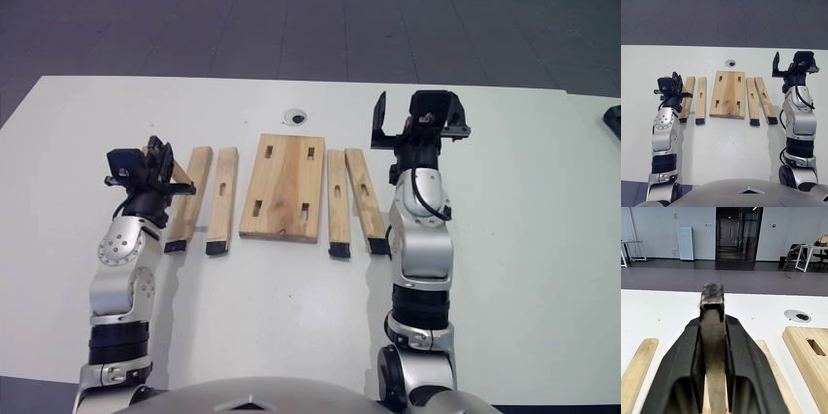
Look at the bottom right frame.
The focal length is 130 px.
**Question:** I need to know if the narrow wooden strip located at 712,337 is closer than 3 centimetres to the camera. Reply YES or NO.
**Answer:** NO.

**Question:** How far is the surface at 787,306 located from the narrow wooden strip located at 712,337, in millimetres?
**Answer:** Roughly 387 millimetres in a straight line.

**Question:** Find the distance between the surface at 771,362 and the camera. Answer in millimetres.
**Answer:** I'd say 179 millimetres.

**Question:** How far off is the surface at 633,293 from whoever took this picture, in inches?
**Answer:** The depth is 17.0 inches.

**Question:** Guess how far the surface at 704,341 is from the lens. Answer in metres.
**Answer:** It's roughly 0.068 metres from the lens.

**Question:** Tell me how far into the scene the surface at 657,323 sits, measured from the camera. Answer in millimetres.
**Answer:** Its depth is about 289 millimetres.

